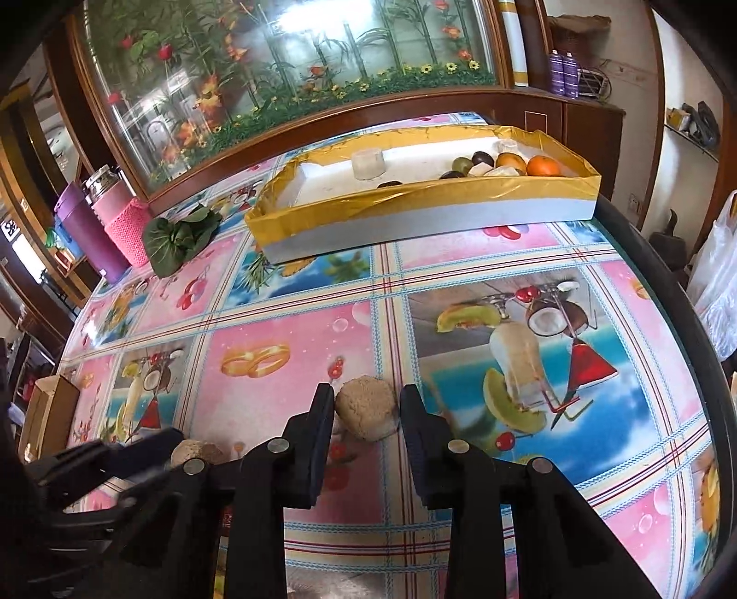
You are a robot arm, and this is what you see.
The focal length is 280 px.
Which is the more faraway one, the spot at <423, 268> or the spot at <133, 235>?
spot at <133, 235>
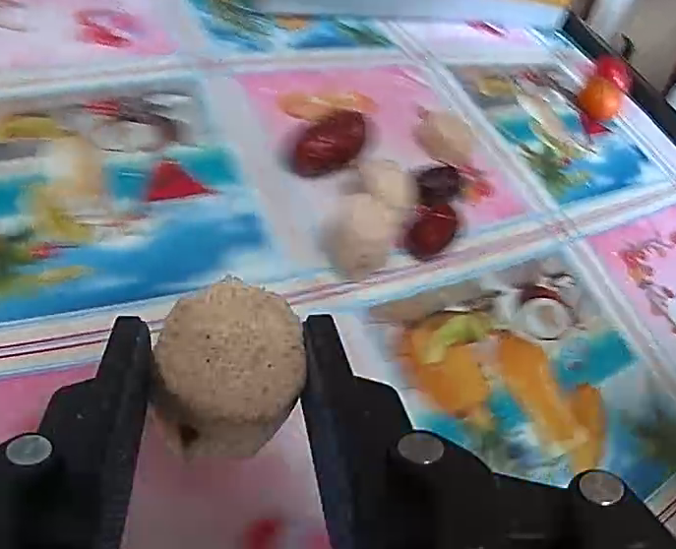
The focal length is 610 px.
Which is the more faraway one, the spot at <397, 479> or the spot at <301, 267>?
spot at <301, 267>
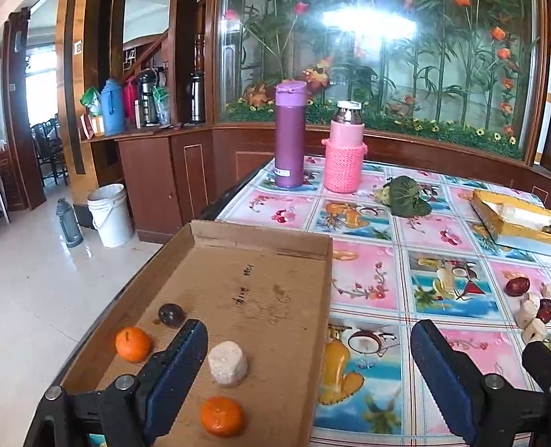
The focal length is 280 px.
Which is the more faraway one, the spot at <550, 225> or the spot at <351, 319>?
spot at <550, 225>
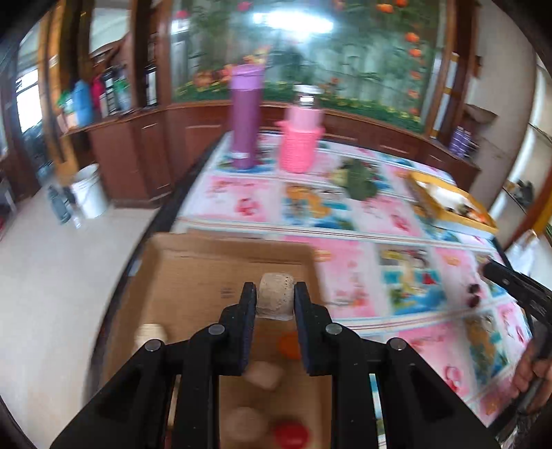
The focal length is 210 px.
Which is the more faraway one, the spot at <219, 130> or the spot at <313, 399>?
spot at <219, 130>
